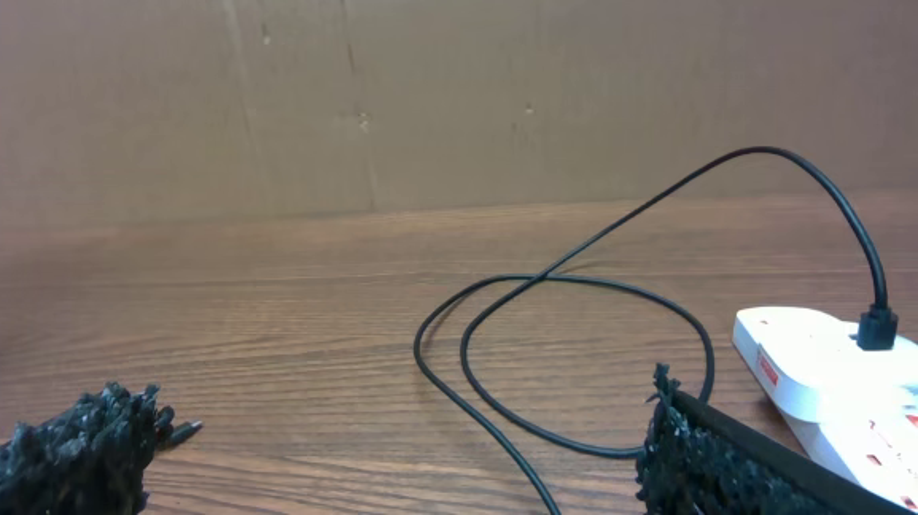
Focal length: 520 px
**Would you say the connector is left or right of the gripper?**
right

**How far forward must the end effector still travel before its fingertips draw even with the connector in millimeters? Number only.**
145

